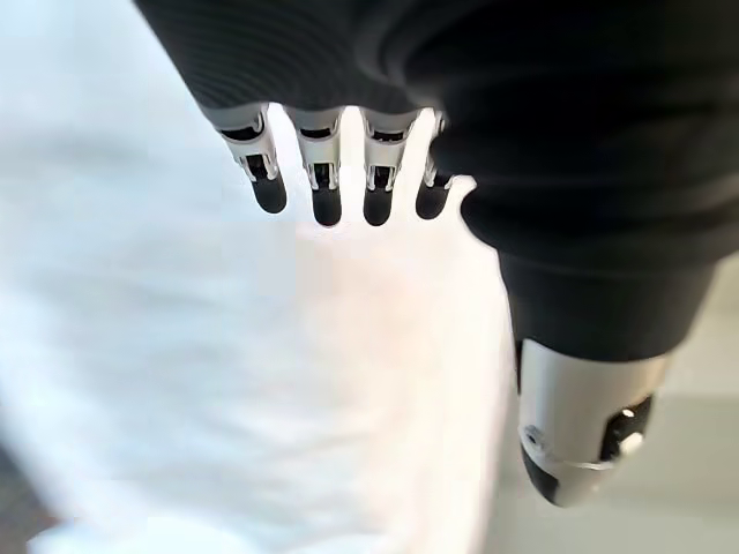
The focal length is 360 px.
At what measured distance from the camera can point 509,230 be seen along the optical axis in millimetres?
72

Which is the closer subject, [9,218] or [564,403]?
[564,403]

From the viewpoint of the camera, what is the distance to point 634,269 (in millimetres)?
65

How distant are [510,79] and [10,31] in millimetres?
224

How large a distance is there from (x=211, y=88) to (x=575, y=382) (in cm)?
10.8

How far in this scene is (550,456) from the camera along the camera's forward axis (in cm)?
10.4

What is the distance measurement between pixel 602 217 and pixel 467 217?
2.7 cm

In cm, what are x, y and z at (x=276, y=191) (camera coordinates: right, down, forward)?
(-4.1, -4.3, 15.0)

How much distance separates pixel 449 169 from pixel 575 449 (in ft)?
0.269

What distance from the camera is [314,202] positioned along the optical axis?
6.06 inches

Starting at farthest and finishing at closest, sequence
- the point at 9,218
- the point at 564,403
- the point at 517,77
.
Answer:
the point at 9,218
the point at 564,403
the point at 517,77

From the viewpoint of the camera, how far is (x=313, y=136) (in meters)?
0.123

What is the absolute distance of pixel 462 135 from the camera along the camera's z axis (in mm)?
69

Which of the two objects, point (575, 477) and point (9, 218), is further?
point (9, 218)

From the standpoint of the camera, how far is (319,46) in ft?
0.223

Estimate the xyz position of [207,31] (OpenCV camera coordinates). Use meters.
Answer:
(-0.031, -0.049, 0.067)

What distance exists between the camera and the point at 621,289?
6.8 cm

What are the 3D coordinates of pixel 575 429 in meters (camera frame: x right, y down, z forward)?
(0.052, 0.035, 0.094)

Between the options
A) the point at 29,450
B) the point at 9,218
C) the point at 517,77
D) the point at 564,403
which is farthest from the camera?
the point at 29,450

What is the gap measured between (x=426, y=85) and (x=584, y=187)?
0.034 m

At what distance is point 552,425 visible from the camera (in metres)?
0.097

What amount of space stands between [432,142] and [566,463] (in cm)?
9.5

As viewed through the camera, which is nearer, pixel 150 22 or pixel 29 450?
pixel 150 22
